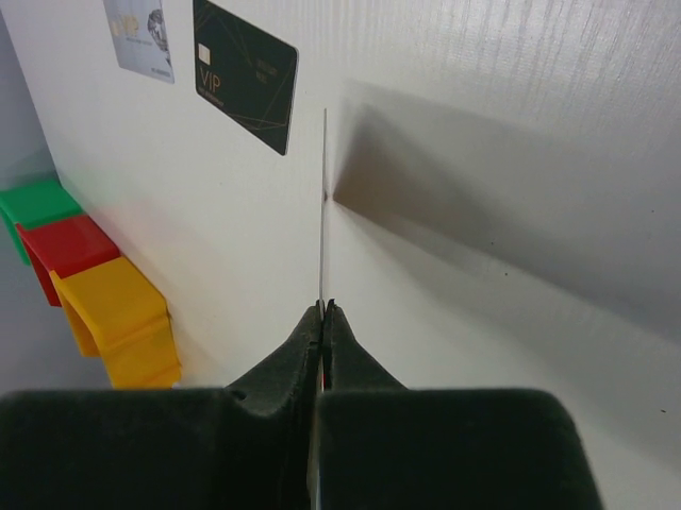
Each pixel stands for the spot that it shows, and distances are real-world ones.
* **pixel x=89, y=157 → pixel x=611, y=77 length:** 50.4 cm.
* **dist pixel x=149, y=374 to pixel x=204, y=193:** 30.2 cm.
* **pixel x=204, y=193 camera range:** 29.8 cm.
